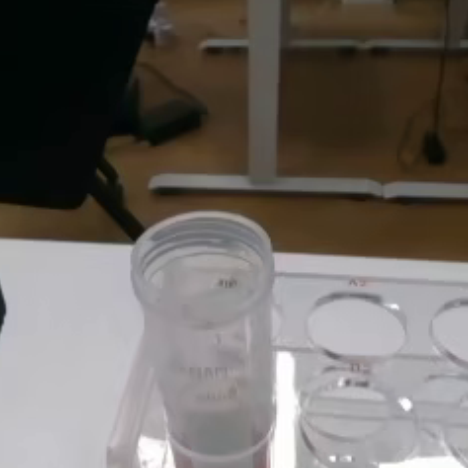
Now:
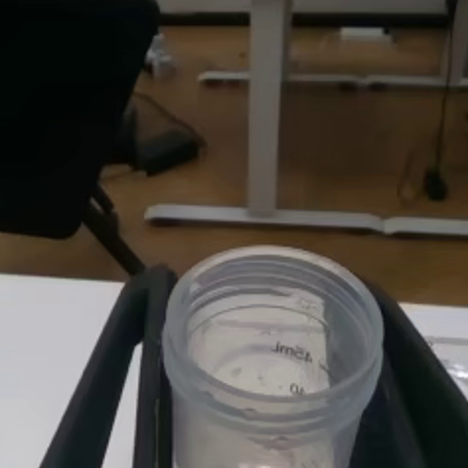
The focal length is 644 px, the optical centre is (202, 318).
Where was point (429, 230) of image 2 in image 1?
[427, 194]
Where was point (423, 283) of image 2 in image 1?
[421, 246]
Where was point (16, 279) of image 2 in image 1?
[34, 244]
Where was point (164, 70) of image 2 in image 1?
[166, 38]
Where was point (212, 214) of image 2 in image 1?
[214, 182]
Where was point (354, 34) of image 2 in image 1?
out of view
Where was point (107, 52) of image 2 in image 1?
[108, 28]
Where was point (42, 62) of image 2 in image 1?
[46, 39]
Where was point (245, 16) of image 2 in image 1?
out of view
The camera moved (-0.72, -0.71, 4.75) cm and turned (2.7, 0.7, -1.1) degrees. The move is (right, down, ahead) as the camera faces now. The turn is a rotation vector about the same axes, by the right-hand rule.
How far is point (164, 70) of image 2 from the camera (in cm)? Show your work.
In image 1: (166, 38)
Lens distortion: small
Corrected for the turn = (166, 38) rotated by (-2.7, -0.7, 1.1) degrees = (164, 73)
Parallax in y = 73 - 70 = 3 px, too small to triangulate
Depth by eye ≈ 240.7 cm
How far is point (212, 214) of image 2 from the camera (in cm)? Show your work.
In image 1: (214, 182)
Lens distortion: small
Corrected for the turn = (214, 182) rotated by (-2.7, -0.7, 1.1) degrees = (208, 214)
Parallax in x = 208 - 212 = -4 px, too small to triangulate
Depth by eye ≈ 161.0 cm
